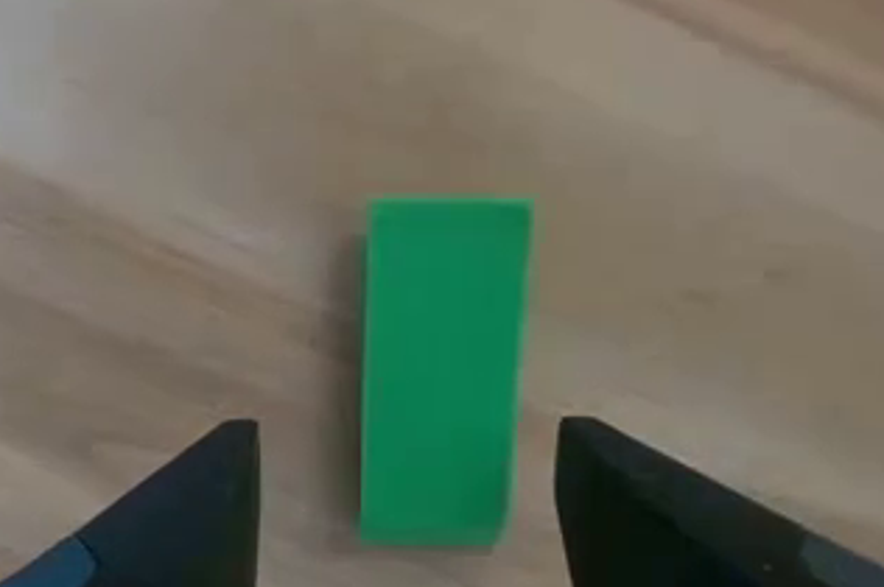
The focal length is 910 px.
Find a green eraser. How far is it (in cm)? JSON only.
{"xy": [448, 241], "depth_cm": 10.3}
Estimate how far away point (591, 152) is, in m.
0.112
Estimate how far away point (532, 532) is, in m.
0.124
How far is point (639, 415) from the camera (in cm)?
12.0
